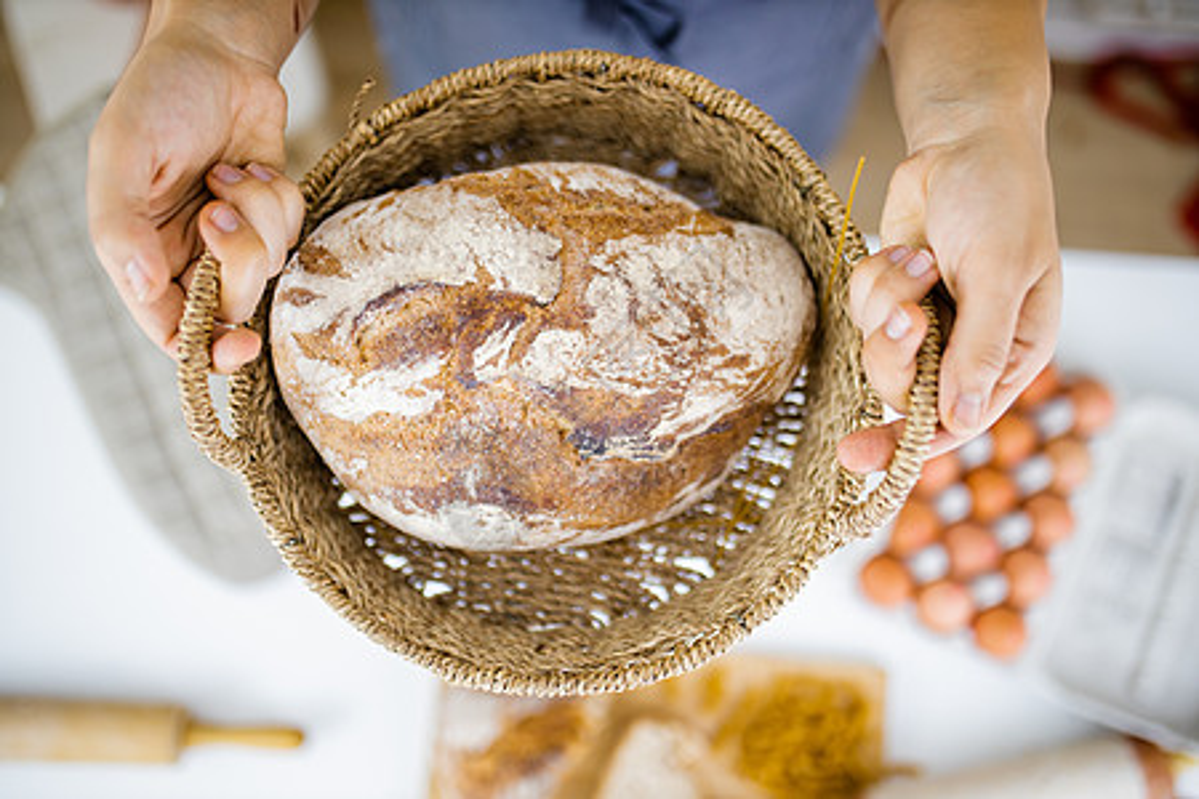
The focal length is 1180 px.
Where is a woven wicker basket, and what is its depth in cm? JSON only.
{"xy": [630, 573], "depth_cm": 60.2}
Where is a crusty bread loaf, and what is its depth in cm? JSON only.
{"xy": [534, 350], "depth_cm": 52.9}
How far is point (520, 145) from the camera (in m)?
0.618
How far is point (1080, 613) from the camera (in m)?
0.704
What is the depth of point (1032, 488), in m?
0.716
